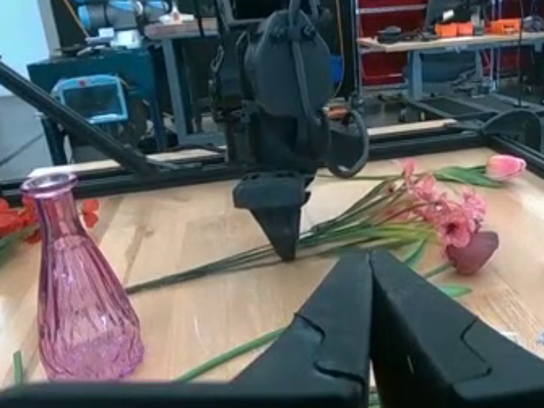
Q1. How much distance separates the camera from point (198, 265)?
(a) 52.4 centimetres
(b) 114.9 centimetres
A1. a

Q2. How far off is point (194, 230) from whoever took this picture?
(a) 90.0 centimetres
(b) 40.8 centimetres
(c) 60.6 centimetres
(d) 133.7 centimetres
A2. c

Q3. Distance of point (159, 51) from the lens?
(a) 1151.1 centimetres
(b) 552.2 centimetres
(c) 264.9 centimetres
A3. c

